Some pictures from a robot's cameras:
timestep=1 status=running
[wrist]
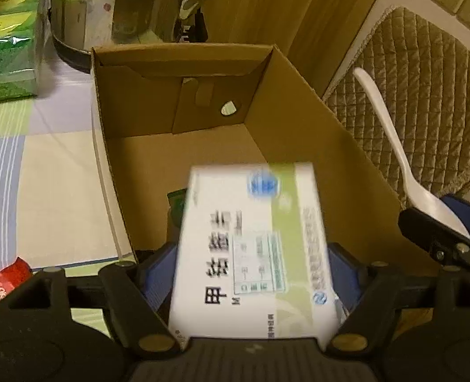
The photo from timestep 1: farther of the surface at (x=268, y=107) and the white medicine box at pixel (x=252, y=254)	surface at (x=268, y=107)
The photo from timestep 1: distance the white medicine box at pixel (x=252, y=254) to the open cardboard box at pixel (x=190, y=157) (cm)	27
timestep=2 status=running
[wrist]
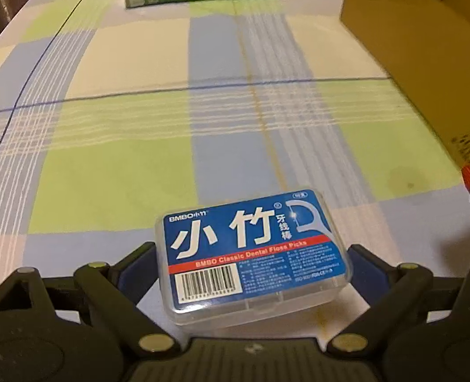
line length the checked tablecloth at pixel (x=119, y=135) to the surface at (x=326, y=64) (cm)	26
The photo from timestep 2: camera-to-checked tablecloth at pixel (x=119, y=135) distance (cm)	30
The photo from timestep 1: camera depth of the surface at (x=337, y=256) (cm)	13
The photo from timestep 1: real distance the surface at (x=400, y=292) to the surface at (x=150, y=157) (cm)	33
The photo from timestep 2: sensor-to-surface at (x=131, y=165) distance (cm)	28
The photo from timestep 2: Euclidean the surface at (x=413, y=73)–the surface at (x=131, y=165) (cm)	31
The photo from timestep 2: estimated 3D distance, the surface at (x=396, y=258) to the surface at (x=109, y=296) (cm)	22
